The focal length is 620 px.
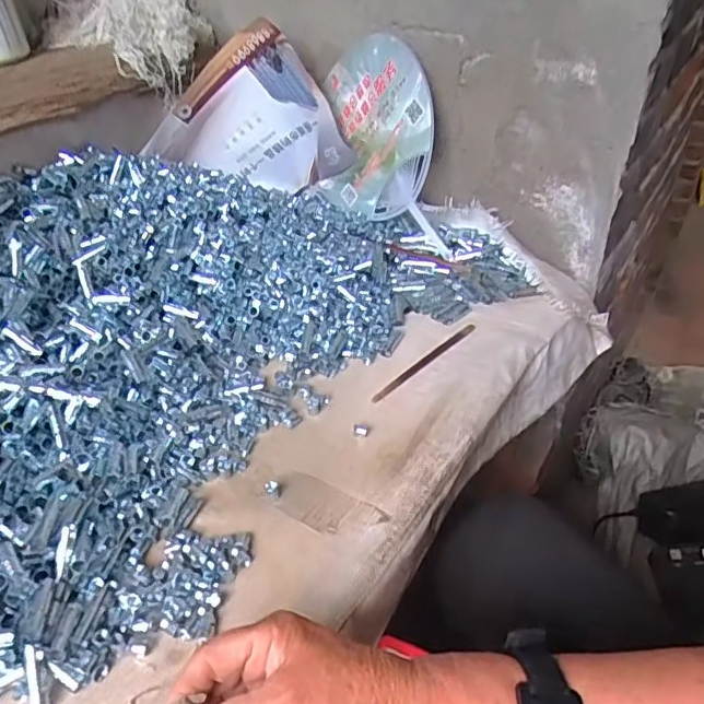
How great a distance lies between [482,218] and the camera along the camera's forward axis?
77.1 centimetres

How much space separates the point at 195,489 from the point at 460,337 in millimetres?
312

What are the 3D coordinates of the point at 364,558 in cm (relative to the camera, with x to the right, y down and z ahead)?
(0.9, 15.0, 45.1)

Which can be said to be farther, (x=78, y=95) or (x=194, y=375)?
(x=78, y=95)

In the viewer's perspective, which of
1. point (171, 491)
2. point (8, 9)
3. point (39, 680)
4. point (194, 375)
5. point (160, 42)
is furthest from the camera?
point (160, 42)

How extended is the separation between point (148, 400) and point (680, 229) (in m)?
2.062

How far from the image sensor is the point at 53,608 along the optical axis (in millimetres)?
417

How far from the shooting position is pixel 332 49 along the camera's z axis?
2.519ft

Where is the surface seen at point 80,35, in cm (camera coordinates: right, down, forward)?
(-34.0, -39.7, 77.6)

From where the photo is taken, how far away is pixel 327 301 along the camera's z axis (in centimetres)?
68.5

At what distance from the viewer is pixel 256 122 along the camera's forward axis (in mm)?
838

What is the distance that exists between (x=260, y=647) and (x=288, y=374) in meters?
0.329

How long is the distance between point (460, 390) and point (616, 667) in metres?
0.286

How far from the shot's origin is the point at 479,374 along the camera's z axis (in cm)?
60.5

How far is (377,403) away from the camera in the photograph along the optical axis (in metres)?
0.590

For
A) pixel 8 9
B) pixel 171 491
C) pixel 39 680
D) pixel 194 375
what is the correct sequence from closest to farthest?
1. pixel 39 680
2. pixel 171 491
3. pixel 194 375
4. pixel 8 9

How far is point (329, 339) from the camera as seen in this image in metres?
0.648

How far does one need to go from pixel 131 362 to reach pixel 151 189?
24.2cm

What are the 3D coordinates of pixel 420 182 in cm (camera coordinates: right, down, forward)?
(8.2, -20.5, 74.7)

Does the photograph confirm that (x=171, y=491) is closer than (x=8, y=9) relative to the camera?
Yes

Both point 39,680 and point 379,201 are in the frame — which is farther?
point 379,201

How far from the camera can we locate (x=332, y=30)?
75.8 cm

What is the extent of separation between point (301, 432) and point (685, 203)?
1967mm
